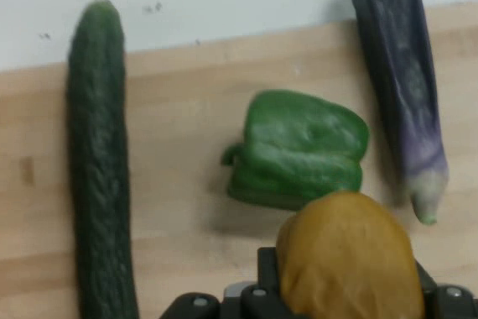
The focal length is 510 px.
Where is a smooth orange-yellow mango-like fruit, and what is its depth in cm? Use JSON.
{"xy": [350, 271], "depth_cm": 14.1}
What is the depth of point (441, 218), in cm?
33.5
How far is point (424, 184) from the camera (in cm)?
31.0
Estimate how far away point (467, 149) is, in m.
0.345
